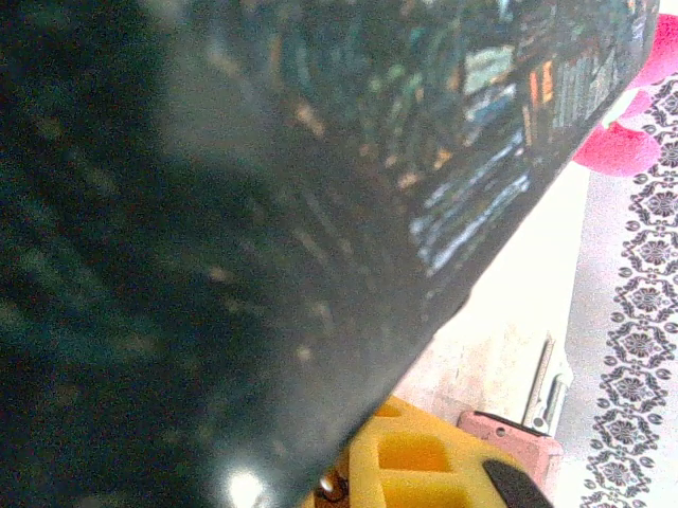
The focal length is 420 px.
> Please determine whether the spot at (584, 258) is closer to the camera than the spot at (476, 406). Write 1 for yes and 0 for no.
0
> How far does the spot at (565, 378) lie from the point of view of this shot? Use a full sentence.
From where the picture was taken, the spot at (565, 378) is about 48.4 centimeters away.
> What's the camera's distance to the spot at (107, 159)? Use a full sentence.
In this image, the depth of the spot at (107, 159) is roughly 3.5 centimeters.
